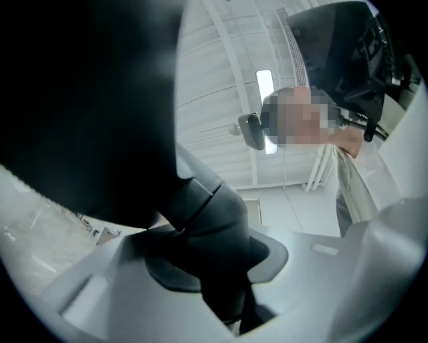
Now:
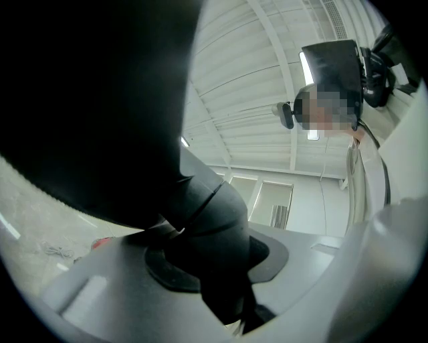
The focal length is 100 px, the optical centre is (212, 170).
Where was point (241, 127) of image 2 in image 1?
[200, 149]
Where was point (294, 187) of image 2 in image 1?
[261, 201]
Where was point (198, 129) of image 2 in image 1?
hidden
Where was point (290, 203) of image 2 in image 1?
[260, 216]
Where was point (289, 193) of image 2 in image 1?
[257, 207]
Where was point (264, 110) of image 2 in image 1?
[221, 130]
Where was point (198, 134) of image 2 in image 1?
hidden
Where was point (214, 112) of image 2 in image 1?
hidden
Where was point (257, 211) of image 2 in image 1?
hidden
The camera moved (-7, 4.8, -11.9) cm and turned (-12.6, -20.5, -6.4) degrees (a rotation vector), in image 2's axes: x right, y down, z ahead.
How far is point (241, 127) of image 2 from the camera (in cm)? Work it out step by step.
Same point in image 1: (200, 149)
Lens distortion: small
Corrected for the turn = (200, 149) rotated by (12.6, 20.5, 6.4) degrees = (241, 124)
Parallax in y = 124 - 127 = -3 px, too small to triangulate
Depth by eye ≈ 188.1 cm
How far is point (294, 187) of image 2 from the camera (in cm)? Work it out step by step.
Same point in image 1: (261, 201)
Lens distortion: too large to triangulate
Depth by eye ≈ 178.1 cm
